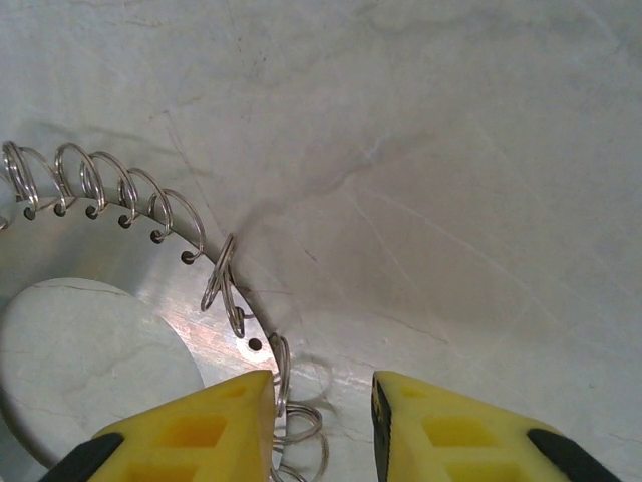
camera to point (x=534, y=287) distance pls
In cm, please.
10.7cm
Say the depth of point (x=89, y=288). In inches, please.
5.3in
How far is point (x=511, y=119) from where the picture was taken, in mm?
100mm
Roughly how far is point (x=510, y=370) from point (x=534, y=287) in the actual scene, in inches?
1.0in
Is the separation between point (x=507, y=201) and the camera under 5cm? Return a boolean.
False
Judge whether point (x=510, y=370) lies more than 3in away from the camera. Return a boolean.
True
